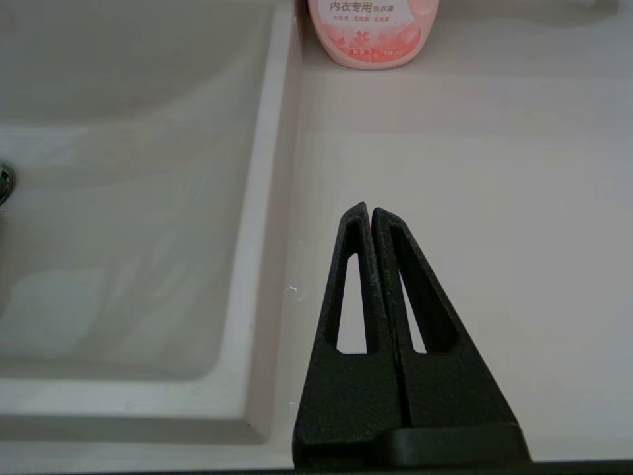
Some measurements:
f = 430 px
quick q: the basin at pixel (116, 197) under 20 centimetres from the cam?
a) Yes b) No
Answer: b
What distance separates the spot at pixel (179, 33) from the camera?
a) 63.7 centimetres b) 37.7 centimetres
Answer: b
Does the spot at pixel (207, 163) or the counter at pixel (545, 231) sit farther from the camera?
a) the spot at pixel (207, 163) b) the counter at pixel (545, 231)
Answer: a
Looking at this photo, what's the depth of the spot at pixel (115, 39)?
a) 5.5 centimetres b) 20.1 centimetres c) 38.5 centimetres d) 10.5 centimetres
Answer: c
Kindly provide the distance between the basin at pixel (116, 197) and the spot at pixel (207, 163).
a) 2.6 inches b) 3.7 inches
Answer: b
